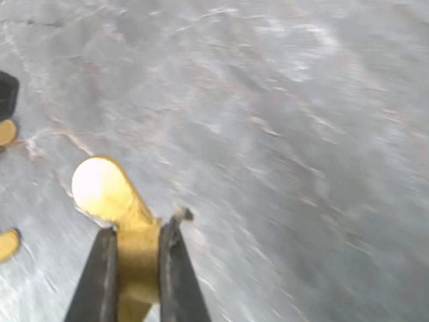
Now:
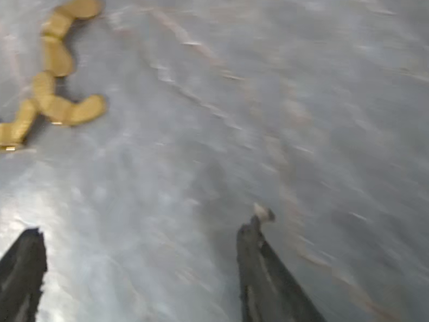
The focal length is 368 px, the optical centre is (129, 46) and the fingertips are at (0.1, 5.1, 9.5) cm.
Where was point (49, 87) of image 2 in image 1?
out of view
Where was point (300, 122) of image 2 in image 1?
[201, 252]
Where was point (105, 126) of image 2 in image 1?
[19, 264]
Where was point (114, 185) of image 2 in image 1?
out of view
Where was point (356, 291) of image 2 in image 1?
out of view
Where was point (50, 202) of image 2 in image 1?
out of view
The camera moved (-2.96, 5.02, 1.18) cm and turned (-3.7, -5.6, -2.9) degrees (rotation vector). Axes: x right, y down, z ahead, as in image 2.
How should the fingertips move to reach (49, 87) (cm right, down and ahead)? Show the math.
In image 1: out of view, so can't triangulate
Depth by eye ≈ 18.7 cm
Right of the camera ≈ -4.1 cm
Down from the camera ≈ 1.9 cm
From the fingertips = (right, down, depth) − fingertips = (-4.1, 1.9, 18.7) − (0.1, 5.1, 9.5) = (-4.2, -3.2, 9.2) cm
Between the fingers? no
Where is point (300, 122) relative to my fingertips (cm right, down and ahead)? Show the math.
In image 1: (201, 252)
Lens distortion: small, but non-square pixels can throw off triangulation
Depth by eye ≈ 16.6 cm
Right of the camera ≈ 7.7 cm
Down from the camera ≈ 3.2 cm
From the fingertips = (right, down, depth) − fingertips = (7.7, 3.2, 16.6) − (0.1, 5.1, 9.5) = (7.6, -1.9, 7.1) cm
Between the fingers? no
